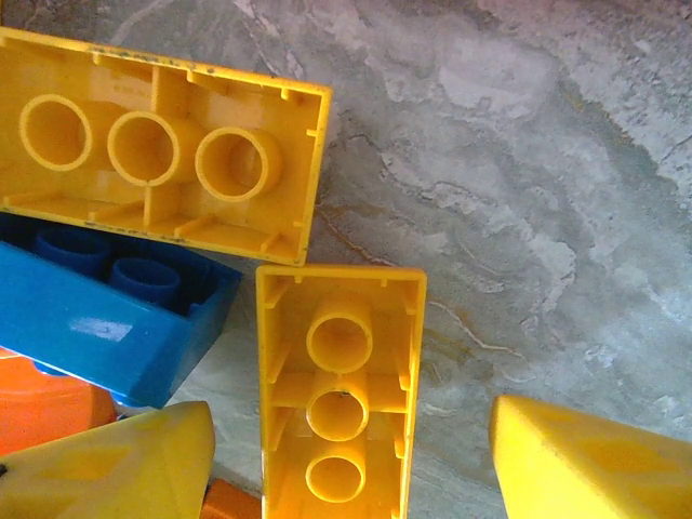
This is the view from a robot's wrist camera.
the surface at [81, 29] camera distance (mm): 91
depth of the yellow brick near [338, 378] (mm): 86
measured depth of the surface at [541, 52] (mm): 88
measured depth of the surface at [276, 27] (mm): 89
